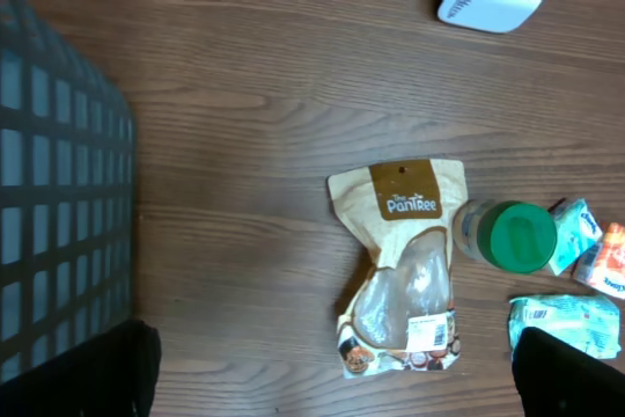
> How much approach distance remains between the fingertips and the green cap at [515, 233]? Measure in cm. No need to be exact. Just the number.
23
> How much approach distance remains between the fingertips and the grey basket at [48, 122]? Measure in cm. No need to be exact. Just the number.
13
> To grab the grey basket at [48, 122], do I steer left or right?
left
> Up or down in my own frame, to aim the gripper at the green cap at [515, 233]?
down
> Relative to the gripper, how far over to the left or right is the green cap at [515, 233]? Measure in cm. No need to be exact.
17 to the right
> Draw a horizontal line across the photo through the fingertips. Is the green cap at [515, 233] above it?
yes
